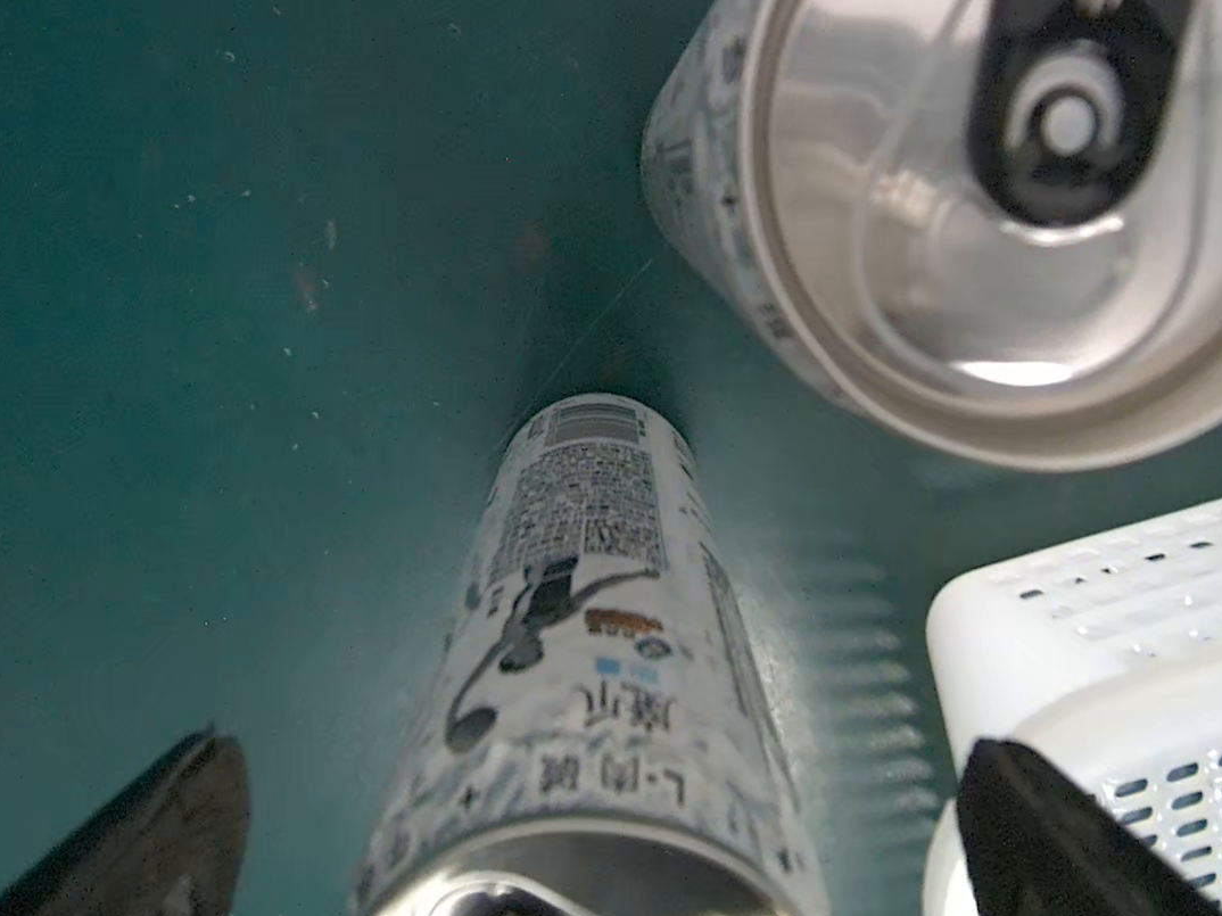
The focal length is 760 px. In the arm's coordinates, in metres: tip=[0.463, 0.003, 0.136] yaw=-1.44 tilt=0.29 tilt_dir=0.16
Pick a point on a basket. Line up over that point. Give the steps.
Basket: at (1219, 654)
Going straight down, the gripper lands at: (609, 459)
Error right in the picture ≈ 0.092 m
Error up in the picture ≈ 0.004 m
Picture right, in the arm's axes = (cos(yaw), sin(yaw)) = (cos(-1.44), sin(-1.44)) = (0.130, -0.991)
Picture up, in the arm's axes = (-sin(yaw), cos(yaw)) = (0.991, 0.130)
Move = error right × picture right + error up × picture up = 0.092 × (0.130, -0.991) + 0.004 × (0.991, 0.130) = (0.016, -0.091) m
New position = tip + move = (0.463, 0.003) + (0.016, -0.091) = (0.479, -0.088) m
Distance to move = √(0.016² + (-0.091)²) = 0.092 m
Lined up before moving (within 0.02 m)? 0.092 ≥ 0.02, so no
